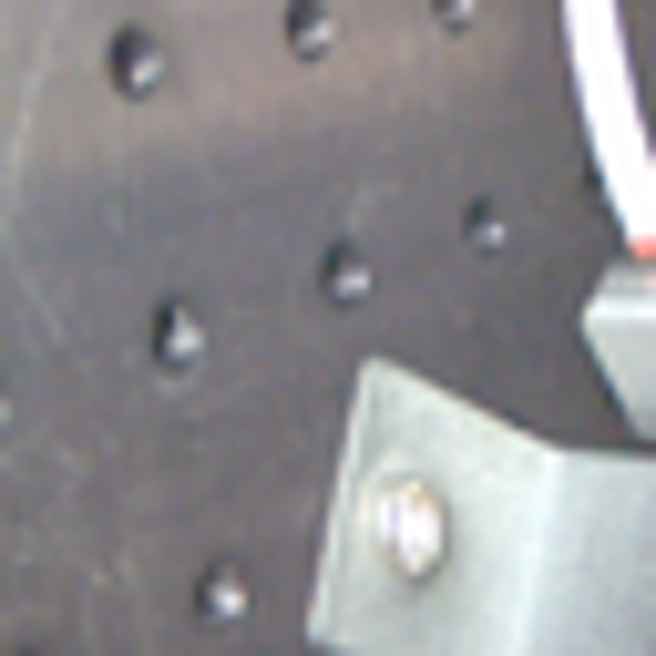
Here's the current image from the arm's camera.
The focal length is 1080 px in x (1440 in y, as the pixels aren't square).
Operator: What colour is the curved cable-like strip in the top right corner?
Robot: White
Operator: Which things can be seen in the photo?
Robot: Dark panel with small bumps or holes, metal brackets, a fastener, white cable-like strip
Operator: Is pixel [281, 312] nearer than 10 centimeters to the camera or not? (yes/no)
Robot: no
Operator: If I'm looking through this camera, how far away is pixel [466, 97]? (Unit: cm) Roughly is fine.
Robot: approximately 15 centimeters
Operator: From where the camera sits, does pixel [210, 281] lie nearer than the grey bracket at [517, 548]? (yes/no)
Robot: yes
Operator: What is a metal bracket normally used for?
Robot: It is used to hold or fix one part to another.
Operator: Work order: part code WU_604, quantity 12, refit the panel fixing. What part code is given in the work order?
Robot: WU_604
